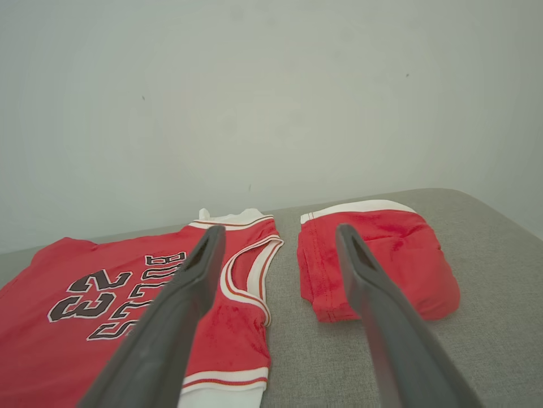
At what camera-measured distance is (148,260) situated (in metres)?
0.420

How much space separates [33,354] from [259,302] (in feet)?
0.817

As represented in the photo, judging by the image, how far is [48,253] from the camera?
18.62 inches

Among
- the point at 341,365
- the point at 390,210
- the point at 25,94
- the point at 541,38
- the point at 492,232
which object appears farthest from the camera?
the point at 25,94

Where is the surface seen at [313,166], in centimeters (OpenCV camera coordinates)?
(10.0, -8.7, 64.5)

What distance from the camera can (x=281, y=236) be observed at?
0.423 meters

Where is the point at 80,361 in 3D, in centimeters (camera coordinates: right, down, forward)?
(-18.9, 15.6, 27.8)

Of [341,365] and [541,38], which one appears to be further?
[541,38]

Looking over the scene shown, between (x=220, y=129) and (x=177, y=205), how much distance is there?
0.728 ft

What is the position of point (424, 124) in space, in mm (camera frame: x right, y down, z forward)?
(342, -177, 594)

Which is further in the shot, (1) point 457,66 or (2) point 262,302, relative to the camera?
(1) point 457,66

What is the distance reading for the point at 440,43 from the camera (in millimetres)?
528

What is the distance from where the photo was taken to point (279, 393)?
225mm

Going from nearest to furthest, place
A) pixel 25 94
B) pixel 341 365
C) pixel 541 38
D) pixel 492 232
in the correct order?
1. pixel 341 365
2. pixel 492 232
3. pixel 541 38
4. pixel 25 94

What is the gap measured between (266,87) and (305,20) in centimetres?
14.7

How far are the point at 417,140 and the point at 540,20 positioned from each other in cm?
33.6

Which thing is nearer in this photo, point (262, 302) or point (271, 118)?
point (262, 302)

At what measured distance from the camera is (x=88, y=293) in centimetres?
36.9

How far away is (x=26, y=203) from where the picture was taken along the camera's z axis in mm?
726

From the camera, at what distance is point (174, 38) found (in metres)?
0.555

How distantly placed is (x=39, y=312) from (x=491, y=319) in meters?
0.505

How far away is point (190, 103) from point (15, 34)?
381 mm

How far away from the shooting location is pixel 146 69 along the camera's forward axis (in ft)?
1.904
